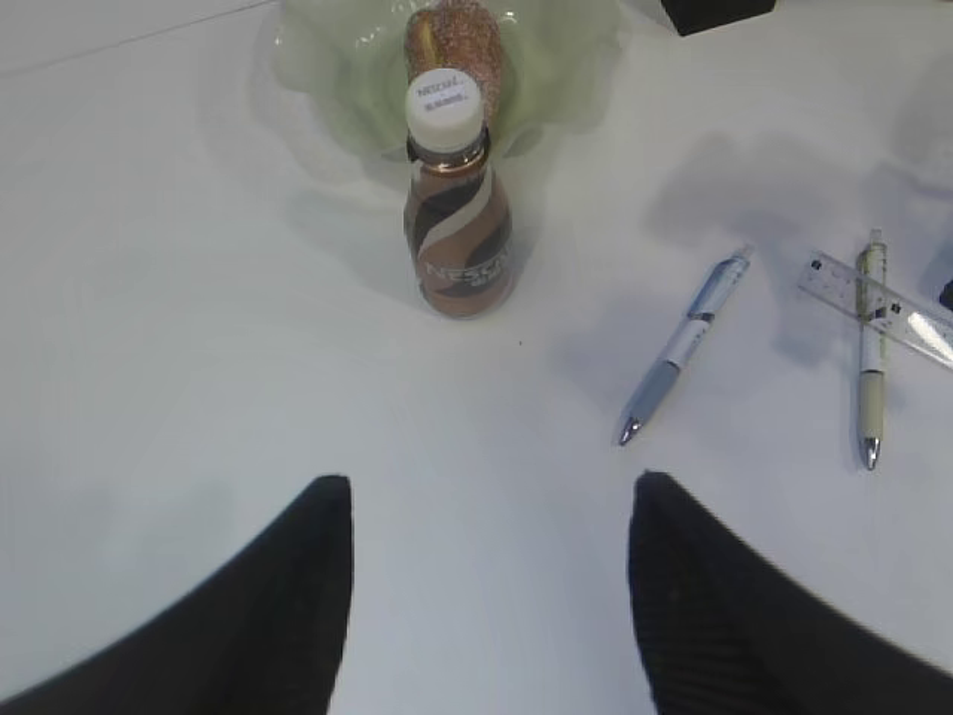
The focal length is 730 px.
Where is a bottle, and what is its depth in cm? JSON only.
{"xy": [457, 222], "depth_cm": 34.7}
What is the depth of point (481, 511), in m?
0.391
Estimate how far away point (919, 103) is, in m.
0.484
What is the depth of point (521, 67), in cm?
50.6
